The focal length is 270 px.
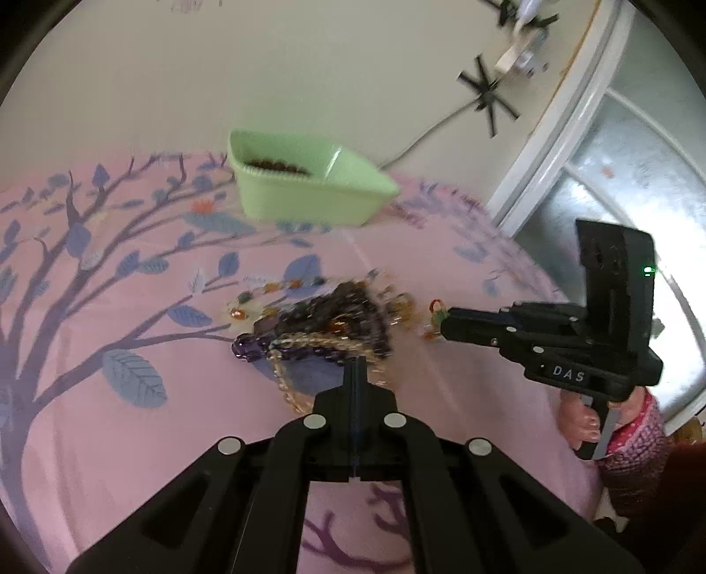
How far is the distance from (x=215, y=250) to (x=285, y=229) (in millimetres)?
72

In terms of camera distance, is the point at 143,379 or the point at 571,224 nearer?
the point at 143,379

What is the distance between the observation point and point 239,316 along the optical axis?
15.5cm

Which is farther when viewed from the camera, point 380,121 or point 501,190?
point 501,190

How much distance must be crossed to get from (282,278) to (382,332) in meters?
0.08

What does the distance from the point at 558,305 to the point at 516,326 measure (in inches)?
3.11

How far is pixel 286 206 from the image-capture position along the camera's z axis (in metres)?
0.23

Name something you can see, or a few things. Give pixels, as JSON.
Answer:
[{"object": "pink cloth", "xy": [110, 442]}, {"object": "plain wall", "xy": [309, 66]}, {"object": "window", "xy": [618, 186]}]

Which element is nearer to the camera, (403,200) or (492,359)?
(492,359)

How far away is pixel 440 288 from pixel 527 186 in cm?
56.1

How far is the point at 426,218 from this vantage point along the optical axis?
396mm

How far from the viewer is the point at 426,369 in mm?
185

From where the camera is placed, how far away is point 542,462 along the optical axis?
157mm

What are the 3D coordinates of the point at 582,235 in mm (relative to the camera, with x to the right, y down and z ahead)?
(182, -52, 154)

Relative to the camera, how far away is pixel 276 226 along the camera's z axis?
236 millimetres

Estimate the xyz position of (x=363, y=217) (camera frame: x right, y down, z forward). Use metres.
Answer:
(0.010, -0.087, 0.278)

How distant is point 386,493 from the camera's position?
0.376ft

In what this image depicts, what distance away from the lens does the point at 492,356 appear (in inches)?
8.79
